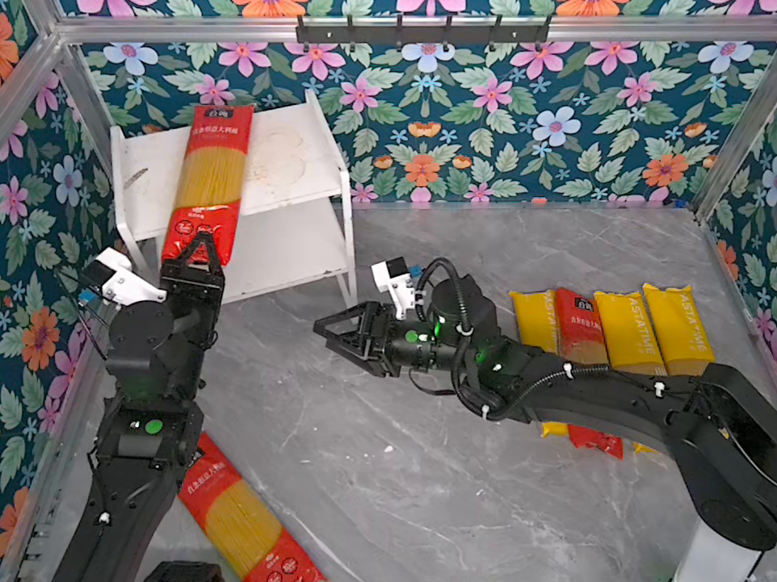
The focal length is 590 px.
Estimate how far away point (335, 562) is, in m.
0.815
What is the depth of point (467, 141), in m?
1.150
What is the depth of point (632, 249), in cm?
116.1
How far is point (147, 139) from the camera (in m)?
0.852
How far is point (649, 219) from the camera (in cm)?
122.3
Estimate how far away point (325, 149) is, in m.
0.821
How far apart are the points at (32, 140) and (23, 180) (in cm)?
6.9
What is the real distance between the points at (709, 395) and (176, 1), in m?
0.906
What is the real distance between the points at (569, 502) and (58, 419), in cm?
83.5
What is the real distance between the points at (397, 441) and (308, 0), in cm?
70.4
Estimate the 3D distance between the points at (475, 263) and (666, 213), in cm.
43.0
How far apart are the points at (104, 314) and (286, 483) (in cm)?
51.7
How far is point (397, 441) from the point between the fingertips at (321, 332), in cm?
26.0
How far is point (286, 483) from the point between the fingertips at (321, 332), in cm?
27.9
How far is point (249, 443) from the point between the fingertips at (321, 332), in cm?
28.4
